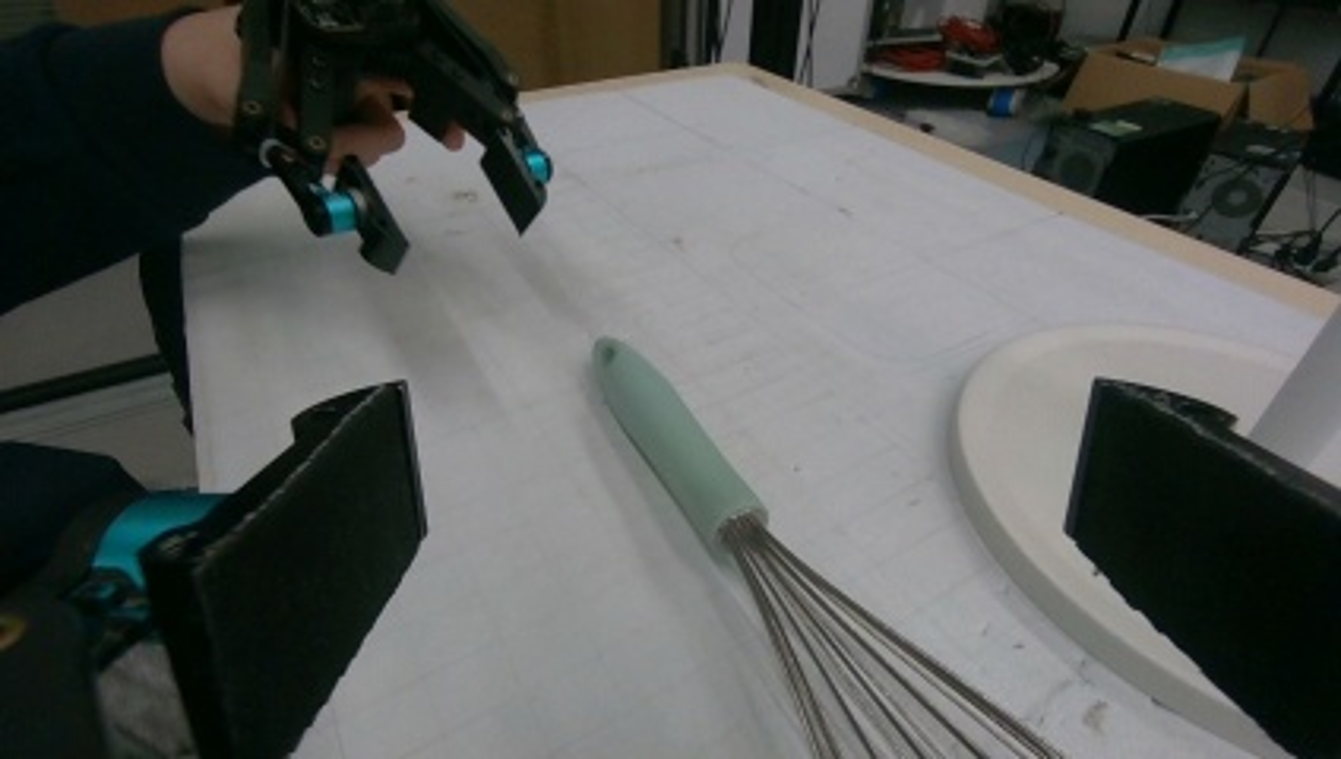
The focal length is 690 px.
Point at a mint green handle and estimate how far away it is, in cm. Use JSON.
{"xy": [713, 498], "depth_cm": 21.8}
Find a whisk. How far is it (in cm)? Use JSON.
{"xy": [887, 703], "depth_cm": 19.2}
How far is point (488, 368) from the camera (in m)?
0.314
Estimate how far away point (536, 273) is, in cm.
38.2
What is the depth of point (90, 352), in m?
1.391
